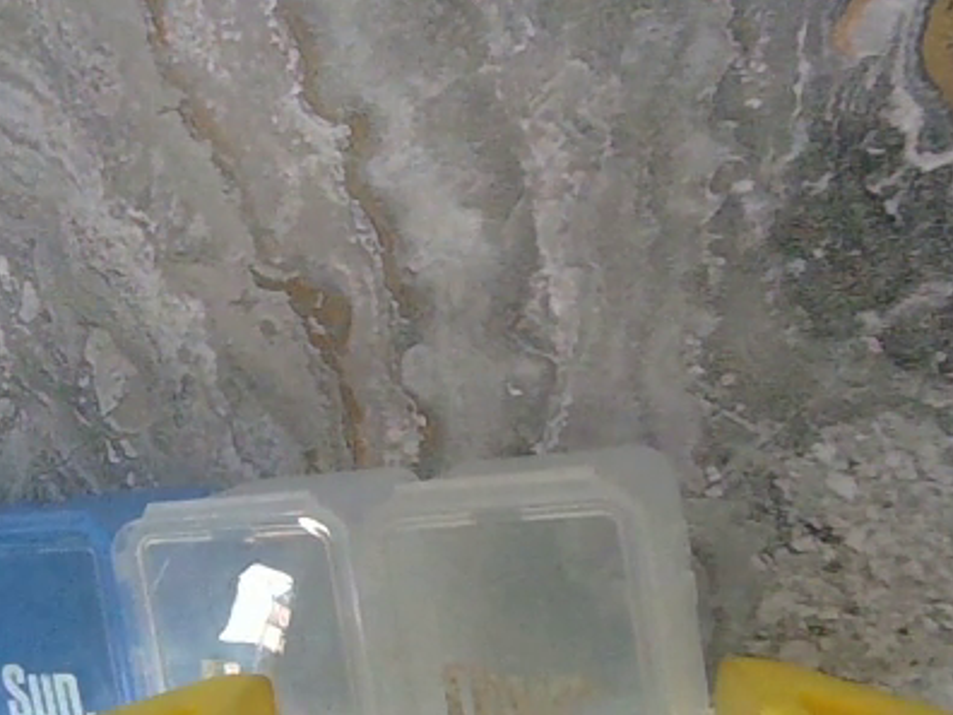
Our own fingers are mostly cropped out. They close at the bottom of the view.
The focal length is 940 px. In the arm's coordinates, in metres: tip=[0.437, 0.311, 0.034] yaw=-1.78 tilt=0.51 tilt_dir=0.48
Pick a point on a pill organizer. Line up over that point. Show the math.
Pill organizer: pixel (410, 668)
Going straight down, the gripper lands at: (495, 710)
Gap right in the picture ≈ -0.006 m
Gap up in the picture ≈ 0.007 m
Picture right, in the arm's axes = (cos(yaw), sin(yaw)) = (cos(-1.78), sin(-1.78)) = (-0.208, -0.978)
Picture up, in the arm's axes = (-sin(yaw), cos(yaw)) = (0.978, -0.208)
Move = gap right × picture right + gap up × picture up = -0.006 × (-0.208, -0.978) + 0.007 × (0.978, -0.208) = (0.008, 0.004) m
Goal = tip + move = (0.437, 0.311) + (0.008, 0.004) = (0.445, 0.315) m
Length of the move = √(0.008² + 0.004²) = 0.009 m
Lined up already (within 0.02 m)? 0.009 < 0.02, so yes
